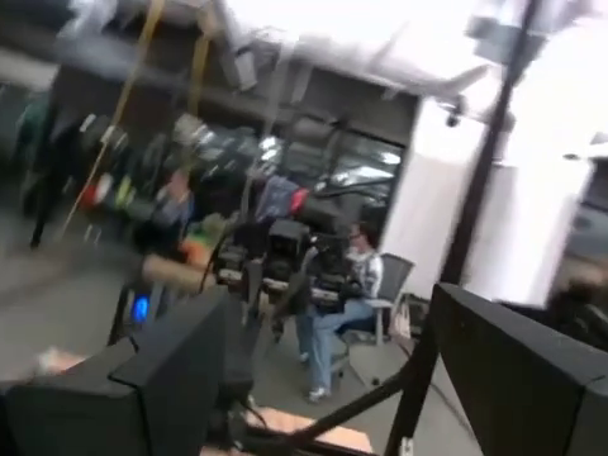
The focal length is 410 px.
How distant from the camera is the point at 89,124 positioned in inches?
163.31

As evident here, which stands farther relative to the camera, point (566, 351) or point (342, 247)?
point (342, 247)

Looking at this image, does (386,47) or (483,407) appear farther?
(386,47)

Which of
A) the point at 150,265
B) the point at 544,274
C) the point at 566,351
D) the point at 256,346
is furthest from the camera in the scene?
the point at 544,274

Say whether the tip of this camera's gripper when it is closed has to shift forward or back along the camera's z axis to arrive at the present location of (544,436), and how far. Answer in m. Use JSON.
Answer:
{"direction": "back", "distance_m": 0.043}

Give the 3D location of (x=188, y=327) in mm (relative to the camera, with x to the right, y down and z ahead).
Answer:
(-22, 19, 78)

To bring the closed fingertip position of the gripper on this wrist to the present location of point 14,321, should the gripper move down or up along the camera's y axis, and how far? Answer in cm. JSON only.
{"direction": "down", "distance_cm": 64.3}

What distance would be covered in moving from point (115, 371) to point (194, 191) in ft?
14.463

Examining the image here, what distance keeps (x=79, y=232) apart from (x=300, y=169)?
244.2 centimetres

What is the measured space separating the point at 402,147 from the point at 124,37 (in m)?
3.123

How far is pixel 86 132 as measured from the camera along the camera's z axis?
4.149m

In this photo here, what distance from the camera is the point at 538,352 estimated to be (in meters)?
0.068

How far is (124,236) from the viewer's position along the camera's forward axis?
14.040 feet

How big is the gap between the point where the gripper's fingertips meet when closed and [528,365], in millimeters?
51

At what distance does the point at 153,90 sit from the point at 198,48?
634 mm

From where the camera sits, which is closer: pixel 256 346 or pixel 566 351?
pixel 566 351

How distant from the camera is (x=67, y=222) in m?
4.225

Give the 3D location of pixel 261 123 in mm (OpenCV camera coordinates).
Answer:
(-456, -1110, 4360)

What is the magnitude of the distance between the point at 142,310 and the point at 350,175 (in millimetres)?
2550

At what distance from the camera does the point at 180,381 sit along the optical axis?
0.236 ft

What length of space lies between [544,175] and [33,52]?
17.061ft

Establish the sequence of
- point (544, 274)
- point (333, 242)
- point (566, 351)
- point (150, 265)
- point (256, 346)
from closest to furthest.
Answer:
point (566, 351) → point (333, 242) → point (256, 346) → point (150, 265) → point (544, 274)

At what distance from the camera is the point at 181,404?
7.3cm

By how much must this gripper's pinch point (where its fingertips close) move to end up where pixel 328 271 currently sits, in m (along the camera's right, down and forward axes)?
(0.029, 0.045, 0.507)

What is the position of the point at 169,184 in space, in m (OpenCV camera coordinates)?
(-1.422, -0.460, 4.275)

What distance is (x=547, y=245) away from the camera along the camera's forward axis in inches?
160.25

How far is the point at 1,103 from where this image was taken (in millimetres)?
4009
